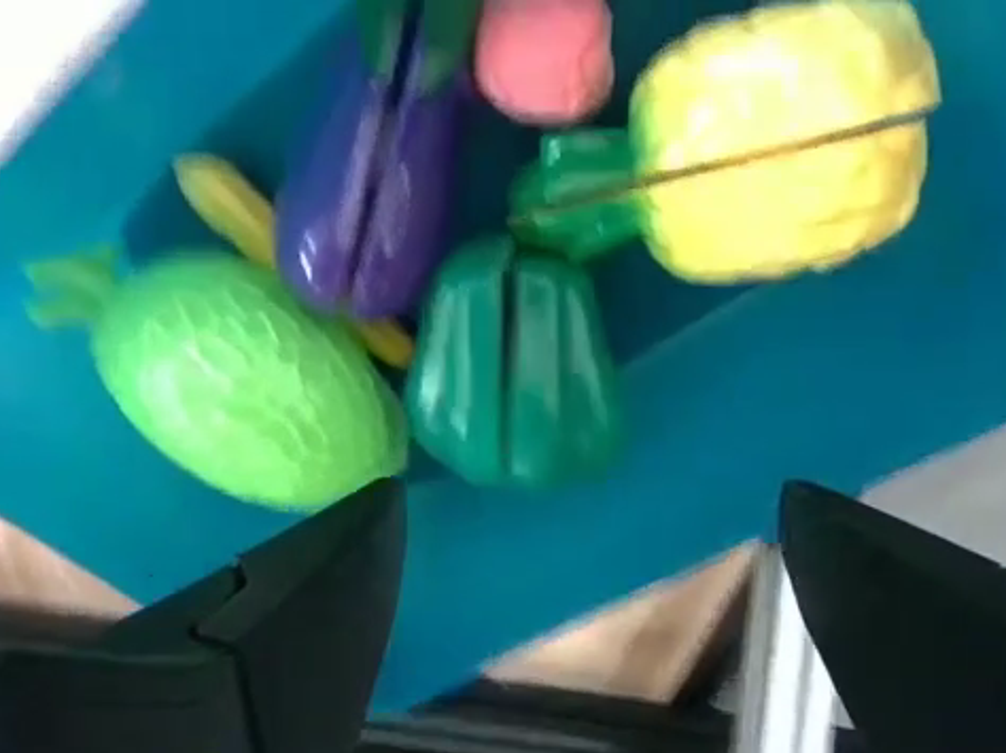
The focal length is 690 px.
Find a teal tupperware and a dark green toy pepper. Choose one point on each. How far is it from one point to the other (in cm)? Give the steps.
Teal tupperware: pixel (750, 359), depth: about 17.9 cm
Dark green toy pepper: pixel (510, 389), depth: about 14.8 cm
Difference across the image: about 6.2 cm
Depth difference = 17.9 - 14.8 = 3.1 cm
Distance = sqrt(difference across the image^2 + depth difference^2) = sqrt(6.2^2 + 3.1^2) = 6.9 cm
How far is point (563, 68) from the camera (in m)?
0.127
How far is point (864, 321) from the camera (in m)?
0.172
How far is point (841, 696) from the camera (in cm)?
8.9
